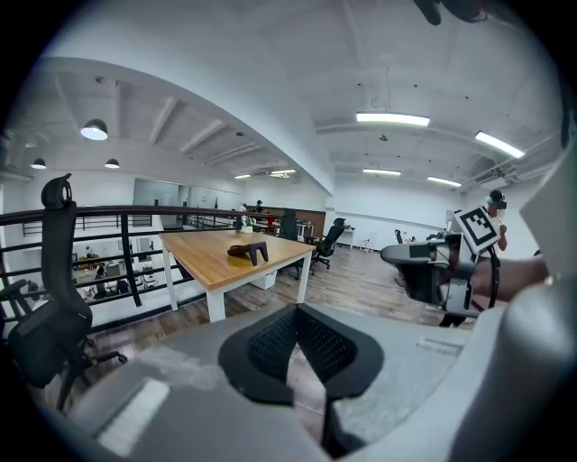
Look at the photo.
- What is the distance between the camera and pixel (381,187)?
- Around 4.550 m.
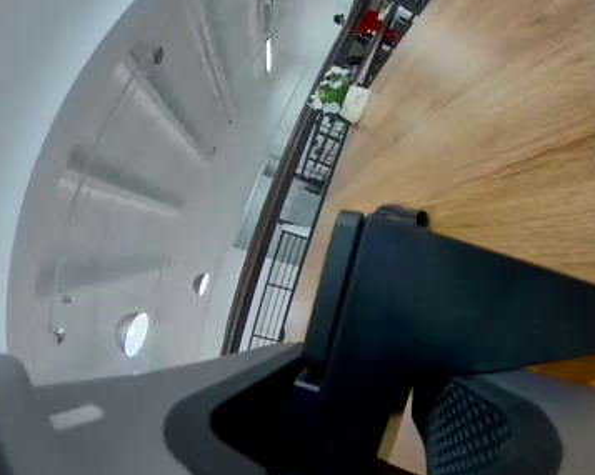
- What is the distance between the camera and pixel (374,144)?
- Around 0.495 m.
